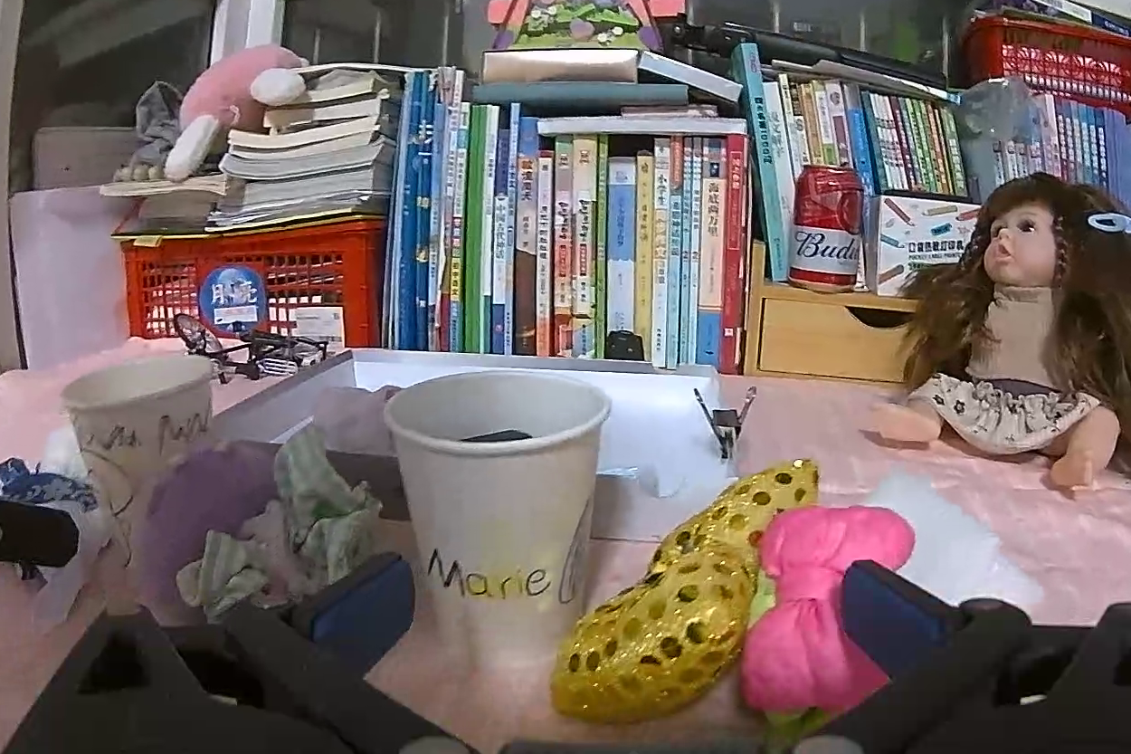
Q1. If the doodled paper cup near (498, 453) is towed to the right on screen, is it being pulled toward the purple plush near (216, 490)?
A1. no

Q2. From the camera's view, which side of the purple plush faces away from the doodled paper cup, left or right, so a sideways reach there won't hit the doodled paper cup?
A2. left

